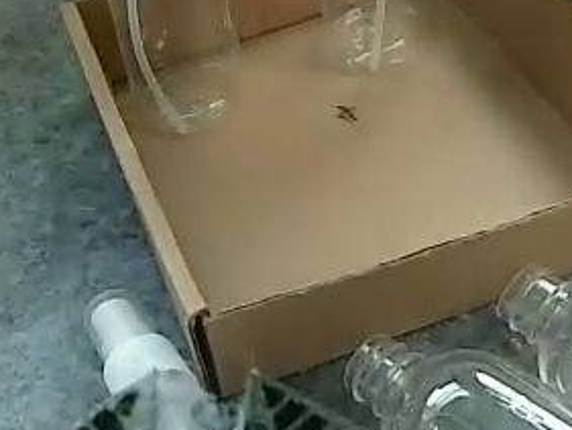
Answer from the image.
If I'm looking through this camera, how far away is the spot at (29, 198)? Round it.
32 cm.

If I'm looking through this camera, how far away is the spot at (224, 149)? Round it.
32 cm.

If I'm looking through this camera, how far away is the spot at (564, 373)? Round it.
26 cm.

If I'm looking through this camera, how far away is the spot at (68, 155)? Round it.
33 cm.

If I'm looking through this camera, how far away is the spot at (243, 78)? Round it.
35 cm.

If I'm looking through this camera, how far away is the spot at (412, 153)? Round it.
31 cm.

